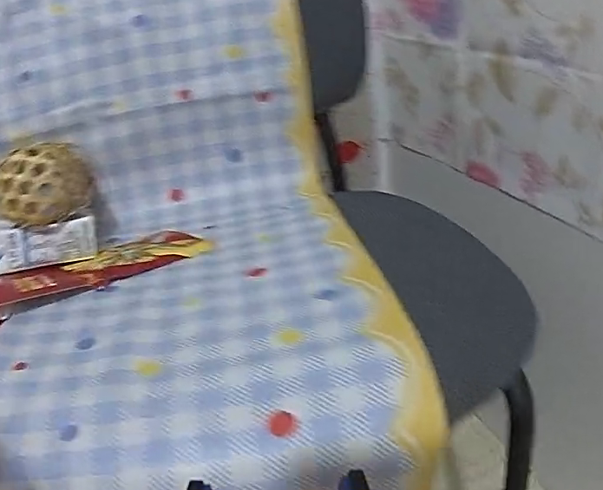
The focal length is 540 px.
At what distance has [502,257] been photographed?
2.369ft

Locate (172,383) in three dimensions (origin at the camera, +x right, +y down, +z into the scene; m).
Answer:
(-0.076, 0.080, 0.301)

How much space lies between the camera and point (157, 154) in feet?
1.865

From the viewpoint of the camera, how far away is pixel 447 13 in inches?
26.98

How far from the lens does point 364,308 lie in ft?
1.149

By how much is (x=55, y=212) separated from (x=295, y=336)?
9.93 inches

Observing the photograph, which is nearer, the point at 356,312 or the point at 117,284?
the point at 356,312

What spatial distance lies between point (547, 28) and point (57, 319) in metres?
0.581

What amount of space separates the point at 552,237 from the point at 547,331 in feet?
0.438

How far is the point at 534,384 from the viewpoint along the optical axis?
70.1cm

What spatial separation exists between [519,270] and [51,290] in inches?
22.76

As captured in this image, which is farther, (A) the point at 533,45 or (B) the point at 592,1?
(A) the point at 533,45

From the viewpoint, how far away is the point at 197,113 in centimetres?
56.2

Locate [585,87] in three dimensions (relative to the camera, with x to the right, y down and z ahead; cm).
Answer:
(30.4, -18.7, 51.0)

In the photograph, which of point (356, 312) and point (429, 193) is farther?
point (429, 193)

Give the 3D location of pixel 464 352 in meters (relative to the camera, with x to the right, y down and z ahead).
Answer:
(0.098, 0.061, 0.306)

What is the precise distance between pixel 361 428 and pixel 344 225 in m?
0.239

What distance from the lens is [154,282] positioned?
1.409 ft

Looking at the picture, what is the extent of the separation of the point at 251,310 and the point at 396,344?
0.361 feet

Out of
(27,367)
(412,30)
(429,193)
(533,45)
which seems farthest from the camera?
(429,193)

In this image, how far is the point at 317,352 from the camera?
12.35 inches

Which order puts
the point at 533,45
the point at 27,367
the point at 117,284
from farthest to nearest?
the point at 533,45 → the point at 117,284 → the point at 27,367

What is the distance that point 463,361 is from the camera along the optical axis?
30.1 centimetres
